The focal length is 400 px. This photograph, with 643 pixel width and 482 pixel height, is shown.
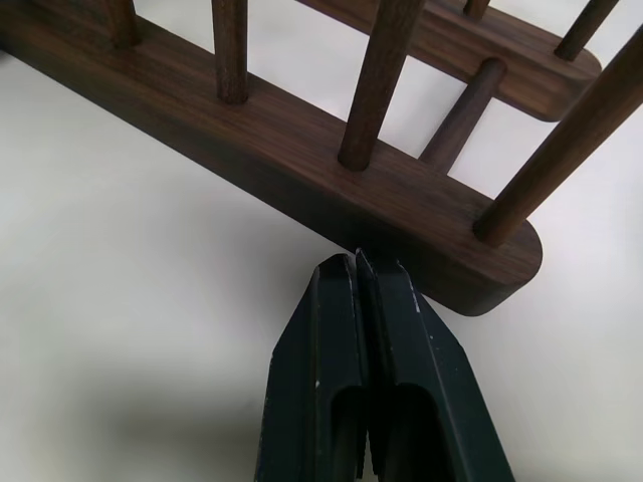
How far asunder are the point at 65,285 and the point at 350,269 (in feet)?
0.224

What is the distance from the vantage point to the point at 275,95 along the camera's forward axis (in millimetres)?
111

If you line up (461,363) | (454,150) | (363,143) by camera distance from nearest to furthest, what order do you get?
(461,363)
(363,143)
(454,150)

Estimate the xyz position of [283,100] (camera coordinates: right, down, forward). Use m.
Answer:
(-0.009, -0.040, 0.110)

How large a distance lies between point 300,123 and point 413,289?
0.183ft

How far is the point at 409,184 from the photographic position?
0.097 metres

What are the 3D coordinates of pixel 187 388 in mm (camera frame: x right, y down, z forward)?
(-28, 32, 86)

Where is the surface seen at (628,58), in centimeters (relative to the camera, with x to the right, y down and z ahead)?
(4.9, -2.9, 6.0)

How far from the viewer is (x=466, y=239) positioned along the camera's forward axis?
0.308 feet

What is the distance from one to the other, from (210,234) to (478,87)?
0.369ft

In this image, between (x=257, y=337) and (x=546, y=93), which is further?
(x=546, y=93)

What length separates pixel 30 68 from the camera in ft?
0.420

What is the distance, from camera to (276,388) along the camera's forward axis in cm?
6.0

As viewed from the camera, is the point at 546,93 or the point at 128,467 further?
the point at 546,93

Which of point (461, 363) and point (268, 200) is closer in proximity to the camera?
point (461, 363)

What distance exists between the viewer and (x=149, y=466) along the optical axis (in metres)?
0.077

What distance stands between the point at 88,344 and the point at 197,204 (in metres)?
0.044

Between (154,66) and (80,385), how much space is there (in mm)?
86

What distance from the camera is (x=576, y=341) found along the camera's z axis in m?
0.104

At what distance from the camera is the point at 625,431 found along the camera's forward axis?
94mm

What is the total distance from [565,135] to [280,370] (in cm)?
6.4

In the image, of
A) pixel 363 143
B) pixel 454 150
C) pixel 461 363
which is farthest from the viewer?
pixel 454 150

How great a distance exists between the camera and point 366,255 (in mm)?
93
